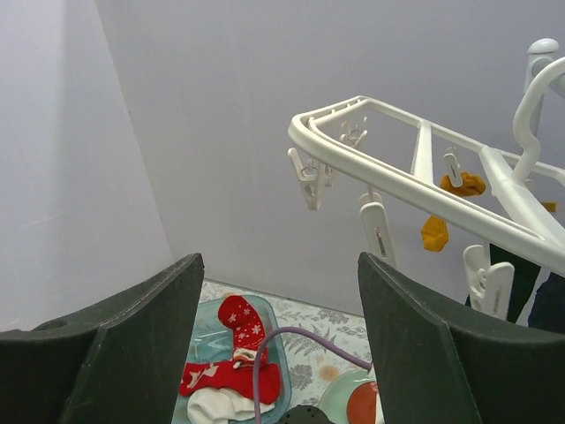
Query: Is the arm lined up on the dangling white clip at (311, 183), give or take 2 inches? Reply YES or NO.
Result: NO
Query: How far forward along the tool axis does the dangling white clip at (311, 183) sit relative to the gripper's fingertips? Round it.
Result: 5 inches
